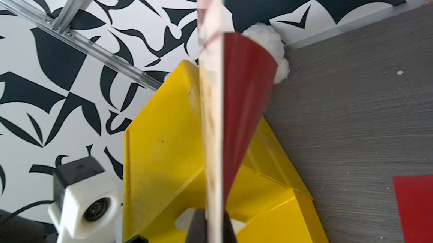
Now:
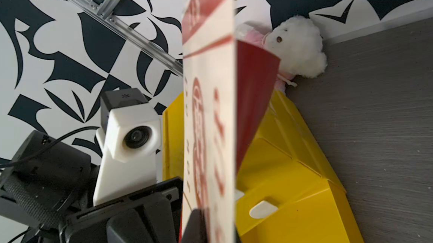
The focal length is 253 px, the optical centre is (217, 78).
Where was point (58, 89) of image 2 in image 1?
[10, 113]
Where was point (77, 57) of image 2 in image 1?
[31, 76]
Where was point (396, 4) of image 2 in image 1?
[348, 9]
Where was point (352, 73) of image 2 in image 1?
[313, 78]
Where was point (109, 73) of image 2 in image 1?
[69, 91]
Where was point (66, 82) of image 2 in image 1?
[19, 105]
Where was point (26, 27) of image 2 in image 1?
out of view
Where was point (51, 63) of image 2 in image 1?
[1, 84]
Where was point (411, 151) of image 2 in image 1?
[370, 152]
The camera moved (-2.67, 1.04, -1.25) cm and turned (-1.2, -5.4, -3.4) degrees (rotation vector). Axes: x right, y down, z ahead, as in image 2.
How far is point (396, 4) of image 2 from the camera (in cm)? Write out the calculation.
In image 1: (348, 9)
Lens distortion: small, but non-square pixels can throw off triangulation
Depth ≈ 47.5 cm
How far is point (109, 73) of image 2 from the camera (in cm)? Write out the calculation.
In image 1: (69, 91)
Lens distortion: small
Without the rotation = (69, 91) rotated by (1.2, 5.4, 3.4) degrees = (99, 78)
Shift in x = 99 − 109 = -10 px
Pixels from centre = 99 − 217 = -118 px
Depth = (focal length × move right − pixels from centre × move ahead) ÷ shift = (253 × (-2.67) − (-118) × (-1.25)) ÷ (-10) = (-675.51 − 147.5) ÷ (-10) = -823.01 ÷ (-10) = 82.3 cm
